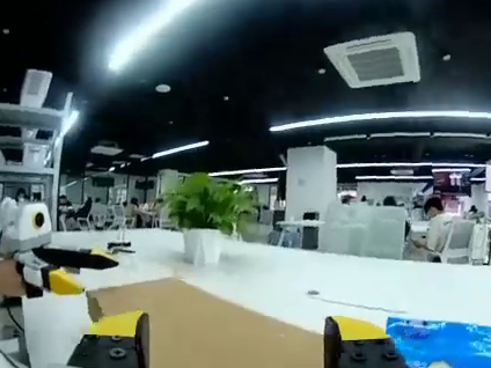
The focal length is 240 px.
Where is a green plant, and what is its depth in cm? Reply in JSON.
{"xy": [205, 201], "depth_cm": 84.7}
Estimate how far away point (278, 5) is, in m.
1.518
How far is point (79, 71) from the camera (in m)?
2.402
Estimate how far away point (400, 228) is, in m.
0.954
